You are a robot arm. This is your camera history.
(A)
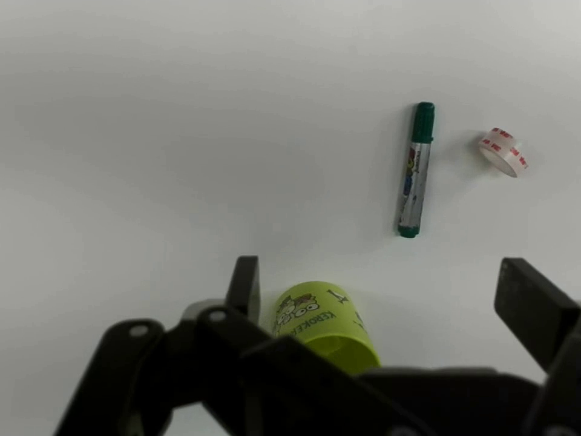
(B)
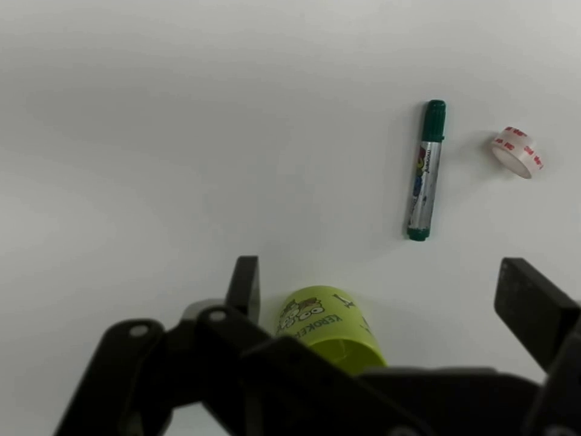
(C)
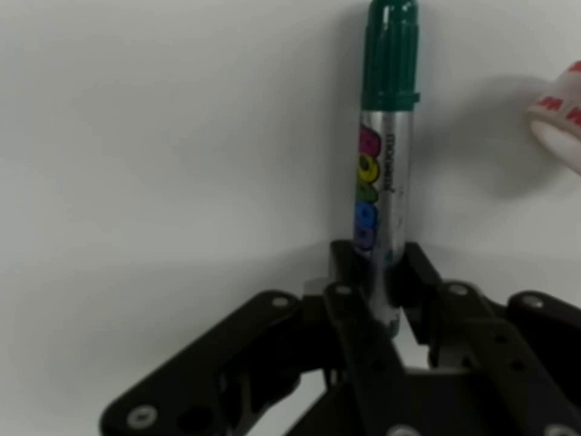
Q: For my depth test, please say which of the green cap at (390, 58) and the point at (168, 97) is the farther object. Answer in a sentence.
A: The point at (168, 97) is the farther one.
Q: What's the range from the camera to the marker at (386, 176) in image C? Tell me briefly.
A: About 14.2 cm.
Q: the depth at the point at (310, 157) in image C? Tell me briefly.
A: Approximately 15.9 cm.
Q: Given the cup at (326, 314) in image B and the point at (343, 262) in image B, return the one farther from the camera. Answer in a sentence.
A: I think the point at (343, 262) in image B.
